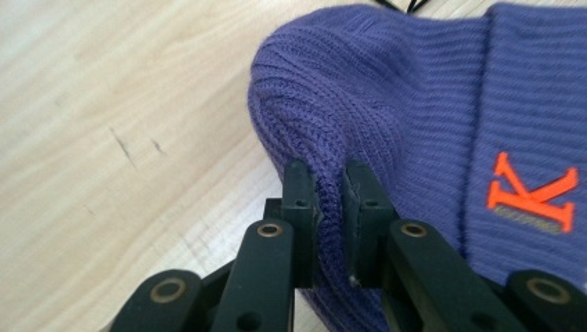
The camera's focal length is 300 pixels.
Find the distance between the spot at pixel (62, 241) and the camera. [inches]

It's about 8.1 in away.

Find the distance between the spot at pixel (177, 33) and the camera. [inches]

It's about 9.5 in away.

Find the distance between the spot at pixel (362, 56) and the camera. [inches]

It's about 6.2 in away.

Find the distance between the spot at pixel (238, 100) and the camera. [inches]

It's about 8.5 in away.

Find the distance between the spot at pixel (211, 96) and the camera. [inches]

It's about 8.7 in away.

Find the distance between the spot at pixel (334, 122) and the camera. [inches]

It's about 4.4 in away.

